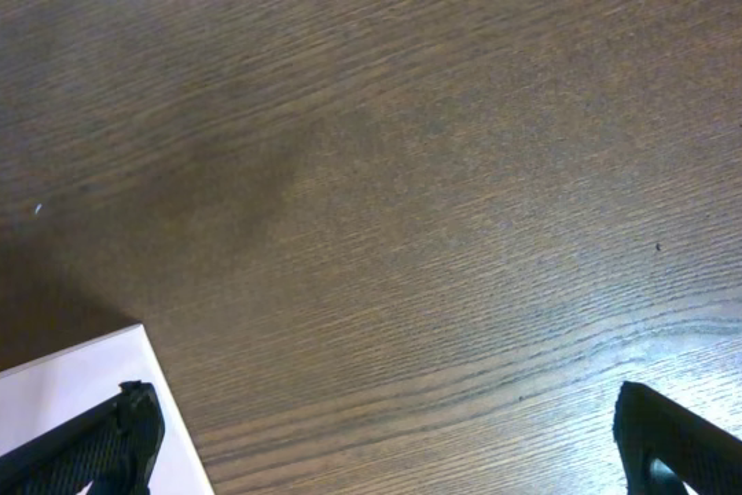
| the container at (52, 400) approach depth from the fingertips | 10.5 centimetres |
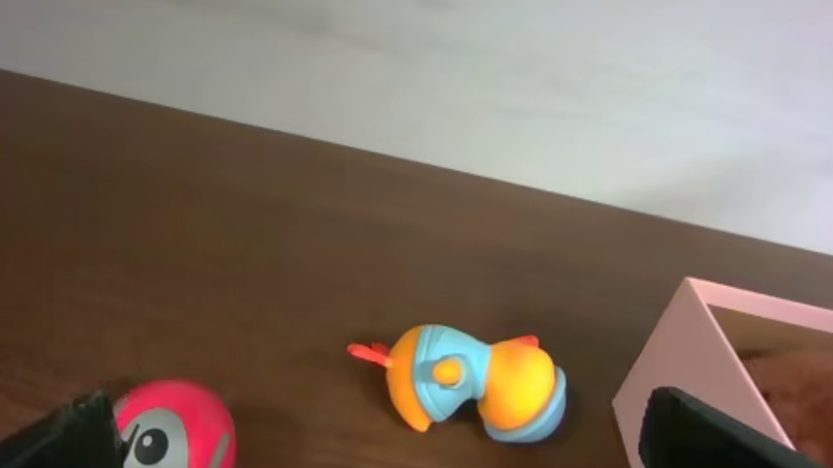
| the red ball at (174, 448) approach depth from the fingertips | 8.0 centimetres |
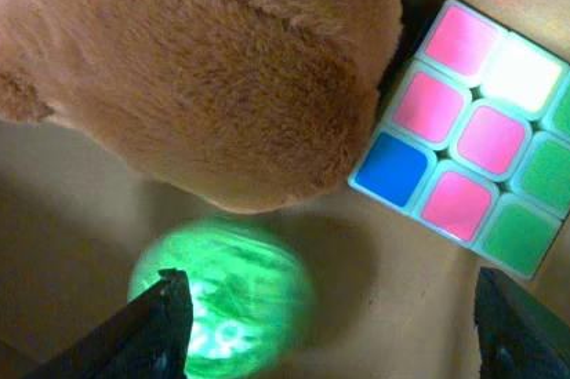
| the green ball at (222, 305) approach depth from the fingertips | 4.3 centimetres |
